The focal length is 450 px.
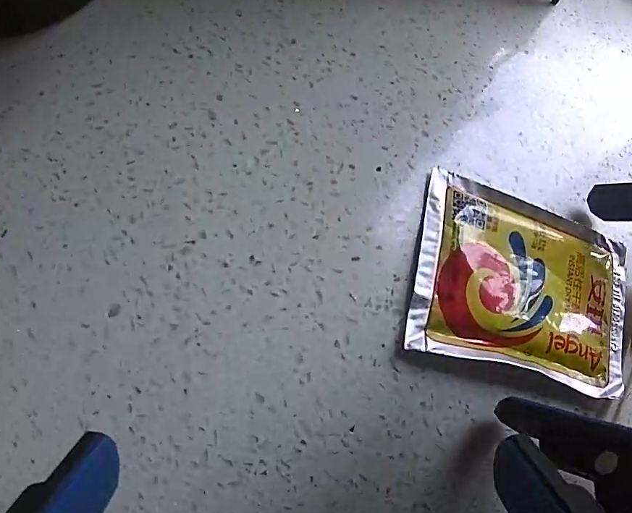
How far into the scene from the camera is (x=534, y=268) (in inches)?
5.94

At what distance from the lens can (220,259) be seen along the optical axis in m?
0.139

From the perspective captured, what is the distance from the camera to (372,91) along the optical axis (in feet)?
0.561

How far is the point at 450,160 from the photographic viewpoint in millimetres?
166

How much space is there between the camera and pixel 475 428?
134 mm

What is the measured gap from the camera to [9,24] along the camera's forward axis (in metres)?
0.147

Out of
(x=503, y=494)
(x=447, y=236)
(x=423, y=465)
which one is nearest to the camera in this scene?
(x=503, y=494)

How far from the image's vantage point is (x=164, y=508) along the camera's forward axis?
111mm

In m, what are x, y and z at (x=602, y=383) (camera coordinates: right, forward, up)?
(0.115, 0.143, -0.047)

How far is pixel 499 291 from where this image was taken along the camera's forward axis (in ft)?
0.474

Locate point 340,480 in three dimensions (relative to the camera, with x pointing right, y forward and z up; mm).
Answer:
(8, 122, -68)

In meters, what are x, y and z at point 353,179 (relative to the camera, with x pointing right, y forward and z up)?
(0.013, 0.155, 0.028)

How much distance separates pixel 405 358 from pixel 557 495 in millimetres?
71

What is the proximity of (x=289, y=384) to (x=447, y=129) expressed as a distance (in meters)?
0.118

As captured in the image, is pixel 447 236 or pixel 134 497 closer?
pixel 134 497

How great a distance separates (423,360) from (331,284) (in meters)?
0.039

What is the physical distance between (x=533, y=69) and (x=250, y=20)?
144 mm

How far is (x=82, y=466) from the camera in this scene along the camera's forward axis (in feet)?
0.268

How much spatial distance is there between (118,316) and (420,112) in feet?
0.453

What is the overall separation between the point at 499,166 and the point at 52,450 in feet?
0.644

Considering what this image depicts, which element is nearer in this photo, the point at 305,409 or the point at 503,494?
the point at 503,494

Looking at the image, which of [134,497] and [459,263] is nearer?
[134,497]

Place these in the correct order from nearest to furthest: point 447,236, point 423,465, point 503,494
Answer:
1. point 503,494
2. point 423,465
3. point 447,236
